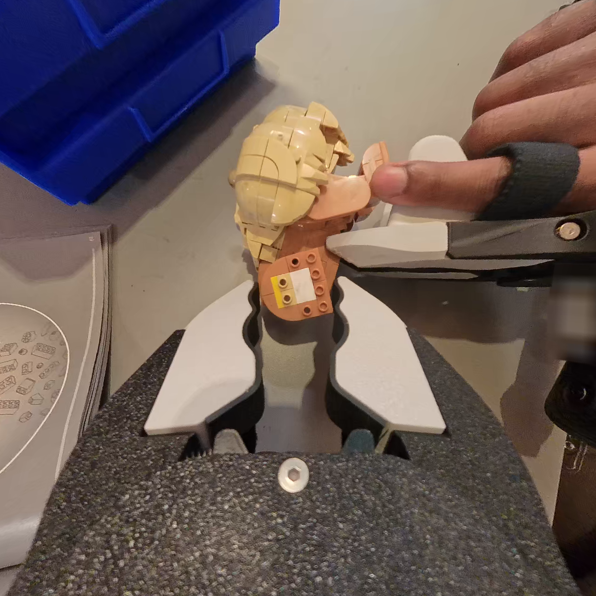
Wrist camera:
[INFO] lens-to-surface at (569, 516) distance: 16.6 centimetres
[INFO] depth at the surface at (16, 227): 16.8 centimetres
[INFO] the surface at (311, 302) to the surface at (532, 113) dist: 11.7 centimetres
